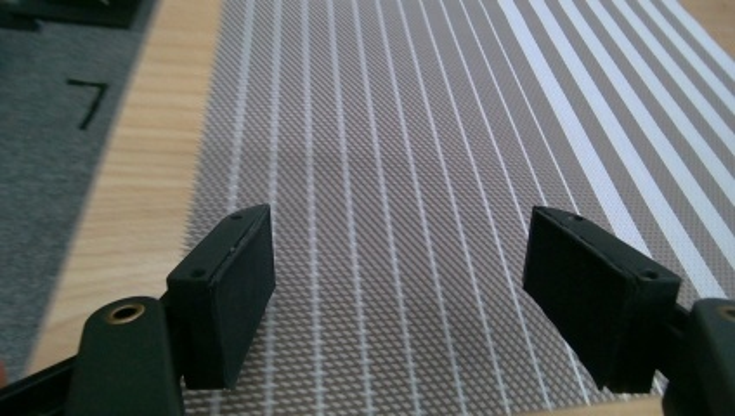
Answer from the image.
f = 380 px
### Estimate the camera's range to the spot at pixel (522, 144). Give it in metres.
0.160 m

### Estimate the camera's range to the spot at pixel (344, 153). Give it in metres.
0.141 m

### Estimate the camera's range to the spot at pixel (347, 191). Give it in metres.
0.132 m

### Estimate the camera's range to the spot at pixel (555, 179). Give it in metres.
0.153 m

